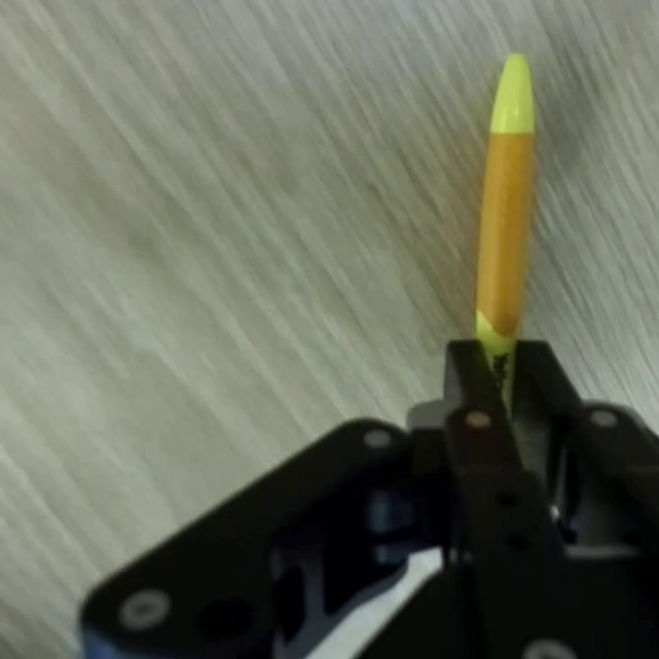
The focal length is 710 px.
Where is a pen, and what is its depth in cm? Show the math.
Location: (507, 221)
Opposite edges: (479, 229), (531, 234)
Apparent size = sqrt((531 - 479)**2 + (234 - 229)**2) = 52 px
Actual size ~ 1.2 cm
Depth = focal length * actual size / apparent size = 710 * 1.2 / 52 = 16.4 cm
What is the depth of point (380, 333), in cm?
17.7
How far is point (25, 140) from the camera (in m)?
0.16
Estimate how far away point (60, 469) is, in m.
0.19
